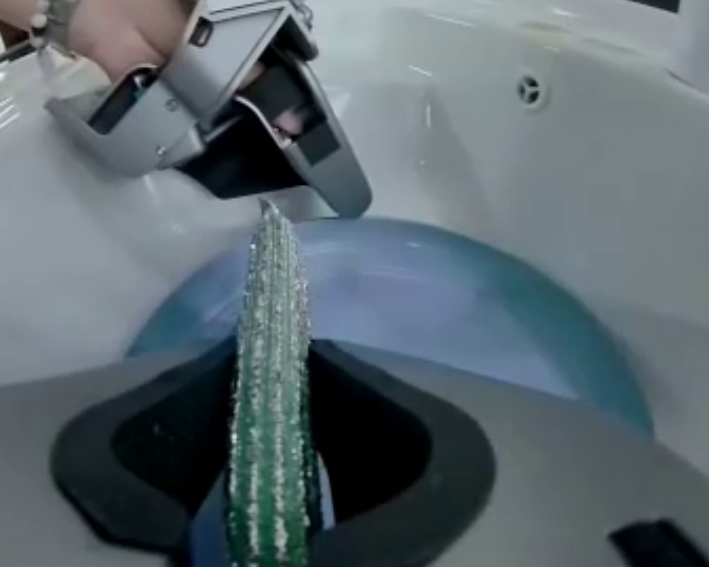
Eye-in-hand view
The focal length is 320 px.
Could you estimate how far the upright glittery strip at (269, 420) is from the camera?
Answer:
I'd estimate 3.3 inches.
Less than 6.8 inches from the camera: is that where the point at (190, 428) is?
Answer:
Yep
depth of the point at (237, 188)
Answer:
About 7.2 inches.
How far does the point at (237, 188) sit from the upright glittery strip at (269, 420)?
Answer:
Around 5.8 inches.
